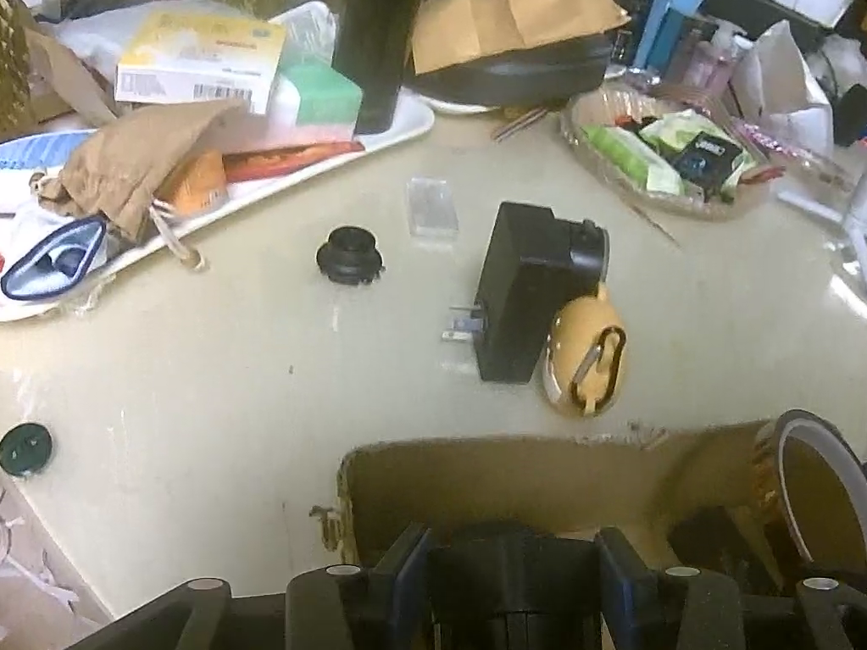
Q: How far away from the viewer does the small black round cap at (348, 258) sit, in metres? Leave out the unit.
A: 0.364
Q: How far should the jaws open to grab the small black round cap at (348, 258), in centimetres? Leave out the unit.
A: 3.8
